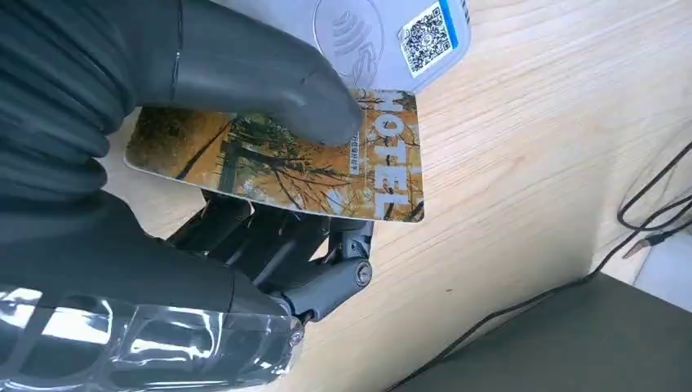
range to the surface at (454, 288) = 12.4 in.
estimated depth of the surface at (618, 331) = 13.0 in.
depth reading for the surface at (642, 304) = 13.6 in.
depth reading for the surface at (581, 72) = 8.9 in.
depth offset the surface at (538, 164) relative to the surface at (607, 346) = -2.2 in.
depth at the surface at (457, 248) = 11.0 in.
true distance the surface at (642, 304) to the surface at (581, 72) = 10.4 in.
